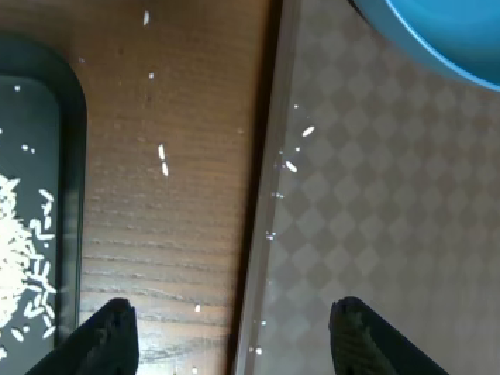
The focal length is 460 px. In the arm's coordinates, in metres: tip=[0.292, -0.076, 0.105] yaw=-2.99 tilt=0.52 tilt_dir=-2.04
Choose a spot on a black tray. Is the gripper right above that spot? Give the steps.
Black tray: pixel (19, 96)
Going straight down, the gripper lands at: (143, 224)
Error right in the image ≈ -0.051 m
Error up in the image ≈ 0.054 m
Image right, in the arm's axes = (cos(yaw), sin(yaw)) = (cos(-2.99), sin(-2.99)) = (-0.989, -0.151)
Image up, in the arm's axes = (-sin(yaw), cos(yaw)) = (0.151, -0.989)
Move = error right × image right + error up × image up = -0.051 × (-0.989, -0.151) + 0.054 × (0.151, -0.989) = (0.059, -0.046) m
Goal = tip + move = (0.292, -0.076) + (0.059, -0.046) = (0.351, -0.122) m
Distance to move = √(0.059² + (-0.046)²) = 0.075 m
Lined up (within 0.02 m)? 0.075 ≥ 0.02, so no
